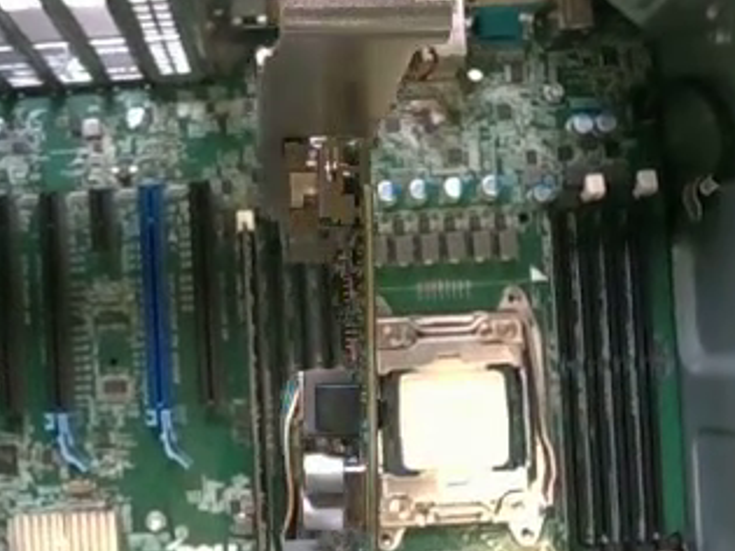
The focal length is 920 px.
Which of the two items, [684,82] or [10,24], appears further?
[684,82]

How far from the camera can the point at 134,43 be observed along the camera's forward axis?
0.330 m

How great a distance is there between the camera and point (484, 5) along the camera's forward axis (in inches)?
14.94

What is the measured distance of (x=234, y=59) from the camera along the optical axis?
0.377 meters

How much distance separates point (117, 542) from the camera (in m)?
0.350

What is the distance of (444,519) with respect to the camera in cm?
36.5

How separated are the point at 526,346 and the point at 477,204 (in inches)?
2.38

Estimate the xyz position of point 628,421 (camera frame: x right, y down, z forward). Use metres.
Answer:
(0.102, 0.058, 0.376)

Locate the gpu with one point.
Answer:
[358,43]

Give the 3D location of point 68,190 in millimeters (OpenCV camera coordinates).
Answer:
(-123, -35, 371)

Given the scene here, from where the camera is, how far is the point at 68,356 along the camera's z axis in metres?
0.361

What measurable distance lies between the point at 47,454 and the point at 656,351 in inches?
9.77

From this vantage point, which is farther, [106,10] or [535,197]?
[535,197]

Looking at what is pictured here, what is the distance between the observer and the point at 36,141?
37.2 cm

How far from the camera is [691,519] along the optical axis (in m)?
0.370

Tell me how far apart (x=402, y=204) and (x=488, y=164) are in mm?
38

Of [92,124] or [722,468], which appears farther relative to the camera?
[92,124]

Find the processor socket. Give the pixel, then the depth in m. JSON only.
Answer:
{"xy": [458, 426], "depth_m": 0.365}

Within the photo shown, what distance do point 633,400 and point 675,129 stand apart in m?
0.107
